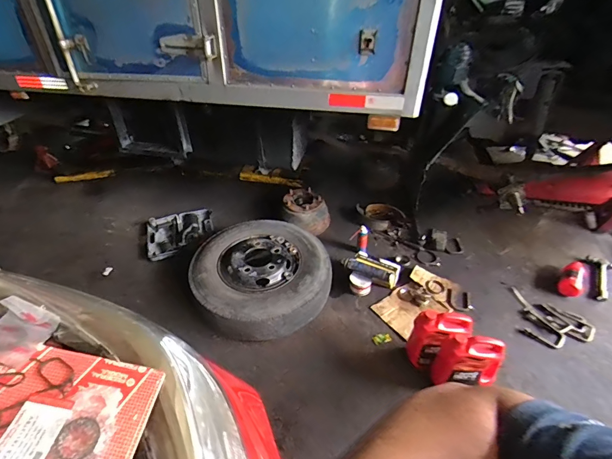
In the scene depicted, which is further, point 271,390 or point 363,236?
point 363,236

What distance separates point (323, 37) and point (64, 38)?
1245 mm

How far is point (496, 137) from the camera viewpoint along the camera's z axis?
2071 mm

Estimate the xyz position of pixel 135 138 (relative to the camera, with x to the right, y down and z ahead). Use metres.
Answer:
(-1.007, -0.534, 2.049)

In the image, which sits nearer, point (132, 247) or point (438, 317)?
point (438, 317)

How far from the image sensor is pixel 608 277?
2.05 meters

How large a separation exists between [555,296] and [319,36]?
166.8cm

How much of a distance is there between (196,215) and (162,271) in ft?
1.78

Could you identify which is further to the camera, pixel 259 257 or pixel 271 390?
pixel 259 257

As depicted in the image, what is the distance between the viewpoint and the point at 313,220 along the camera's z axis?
234.5 cm

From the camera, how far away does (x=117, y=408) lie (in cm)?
51.3

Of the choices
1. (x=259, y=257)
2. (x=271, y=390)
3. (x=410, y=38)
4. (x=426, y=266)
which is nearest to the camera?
(x=410, y=38)

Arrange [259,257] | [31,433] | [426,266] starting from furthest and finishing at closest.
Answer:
[426,266], [259,257], [31,433]

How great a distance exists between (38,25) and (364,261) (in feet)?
6.55

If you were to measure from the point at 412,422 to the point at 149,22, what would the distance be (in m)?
1.83

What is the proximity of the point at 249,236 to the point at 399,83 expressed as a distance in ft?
3.53

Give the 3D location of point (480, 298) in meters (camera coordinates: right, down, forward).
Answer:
(0.838, 0.339, 1.835)

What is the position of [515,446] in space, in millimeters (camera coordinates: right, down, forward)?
(146, 152, 267)

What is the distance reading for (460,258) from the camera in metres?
2.02

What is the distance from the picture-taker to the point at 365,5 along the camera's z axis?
1.38m

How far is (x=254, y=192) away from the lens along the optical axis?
2663mm

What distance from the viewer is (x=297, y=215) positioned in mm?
2356

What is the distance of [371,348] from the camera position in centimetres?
175.2
